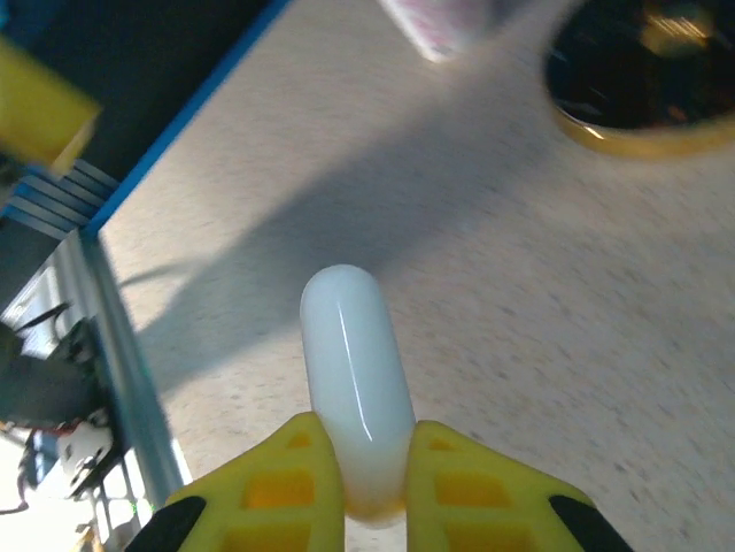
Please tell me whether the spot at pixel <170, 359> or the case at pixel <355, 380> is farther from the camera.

spot at pixel <170, 359>

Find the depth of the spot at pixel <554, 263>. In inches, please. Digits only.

10.4

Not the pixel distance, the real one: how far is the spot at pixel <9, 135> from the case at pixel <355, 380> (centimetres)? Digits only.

12.5

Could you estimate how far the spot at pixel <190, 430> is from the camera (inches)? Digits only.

14.5

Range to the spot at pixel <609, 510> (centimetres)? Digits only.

20.5

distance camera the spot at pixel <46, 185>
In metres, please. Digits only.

0.624

